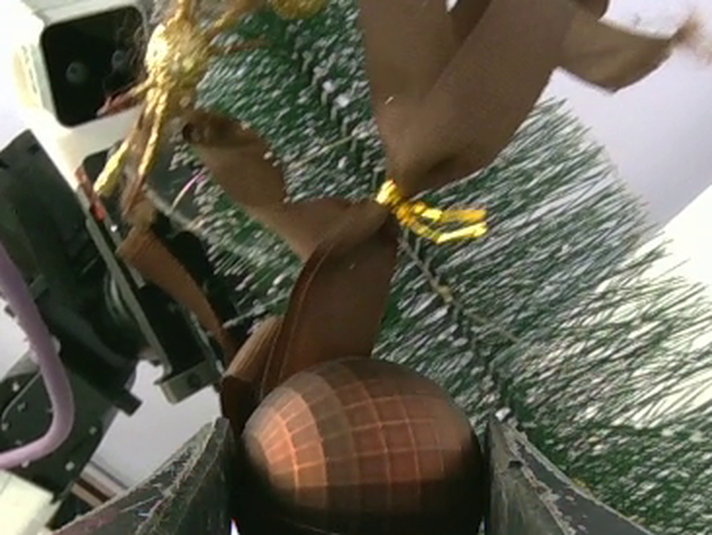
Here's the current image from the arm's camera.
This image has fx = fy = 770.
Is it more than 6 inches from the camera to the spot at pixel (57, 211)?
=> Yes
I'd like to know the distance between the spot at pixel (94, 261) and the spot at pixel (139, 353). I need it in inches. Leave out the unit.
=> 2.0
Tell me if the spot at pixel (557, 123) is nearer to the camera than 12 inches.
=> Yes
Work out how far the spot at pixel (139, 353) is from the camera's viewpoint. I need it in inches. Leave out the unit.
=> 14.7
